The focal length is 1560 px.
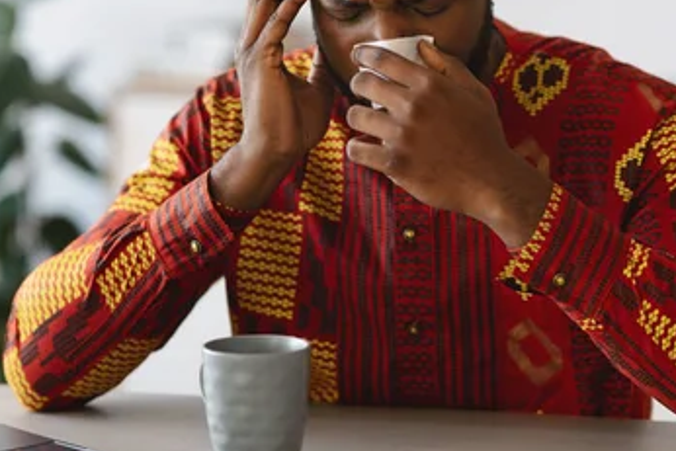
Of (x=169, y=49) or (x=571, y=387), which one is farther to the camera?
(x=169, y=49)

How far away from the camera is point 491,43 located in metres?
1.67

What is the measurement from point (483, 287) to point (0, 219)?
179cm

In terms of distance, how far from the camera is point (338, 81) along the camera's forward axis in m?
1.56

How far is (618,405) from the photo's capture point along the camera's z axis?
5.56ft

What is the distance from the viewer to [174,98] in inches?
117

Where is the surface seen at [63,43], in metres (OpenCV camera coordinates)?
(-0.60, -0.39, 3.38)

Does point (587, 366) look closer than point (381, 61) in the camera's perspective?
No

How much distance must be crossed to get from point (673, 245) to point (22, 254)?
200 centimetres

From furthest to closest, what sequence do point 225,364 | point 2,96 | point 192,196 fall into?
point 2,96, point 192,196, point 225,364

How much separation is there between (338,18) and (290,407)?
0.41 meters

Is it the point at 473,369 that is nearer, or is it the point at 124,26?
the point at 473,369

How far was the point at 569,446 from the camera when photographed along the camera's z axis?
4.57 feet

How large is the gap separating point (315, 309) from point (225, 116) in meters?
0.23

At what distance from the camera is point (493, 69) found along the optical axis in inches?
66.3

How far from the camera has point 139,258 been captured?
1546 mm

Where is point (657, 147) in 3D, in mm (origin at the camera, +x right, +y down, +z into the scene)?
(330, -81, 1608)

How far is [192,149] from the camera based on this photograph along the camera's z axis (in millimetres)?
1716

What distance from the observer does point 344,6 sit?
4.85 ft

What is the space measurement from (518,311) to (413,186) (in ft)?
1.09

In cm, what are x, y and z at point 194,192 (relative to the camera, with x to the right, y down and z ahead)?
(-14, -3, 151)

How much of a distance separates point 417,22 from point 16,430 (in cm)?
52

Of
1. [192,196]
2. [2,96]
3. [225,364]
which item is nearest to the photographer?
[225,364]
